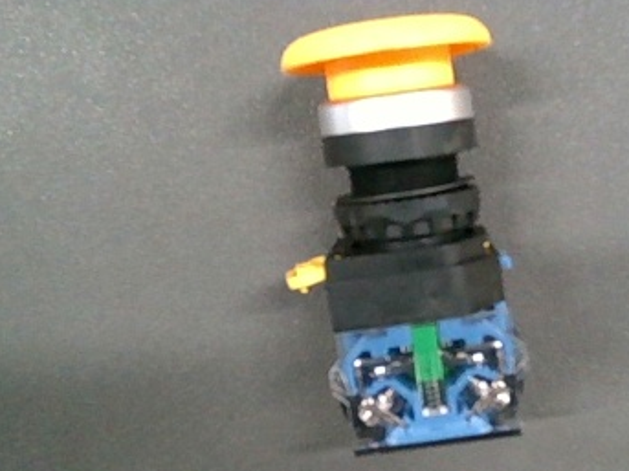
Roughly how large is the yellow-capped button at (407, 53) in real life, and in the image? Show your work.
Physical span ~ 3.7 cm
Edges: (283, 71), (490, 41)
Span in the image = sqrt((490 - 283)**2 + (71 - 41)**2) = 209 px
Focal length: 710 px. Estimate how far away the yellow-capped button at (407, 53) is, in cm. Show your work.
Depth = focal length * physical span / span in the image = 710 * 3.7 / 209 = 12.6 cm
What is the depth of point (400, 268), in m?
0.130
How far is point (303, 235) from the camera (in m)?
0.155
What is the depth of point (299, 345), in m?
0.159
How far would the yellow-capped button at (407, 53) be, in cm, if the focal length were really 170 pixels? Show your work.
Depth = focal length * physical span / span in the image = 170 * 3.7 / 209 = 3.0 cm
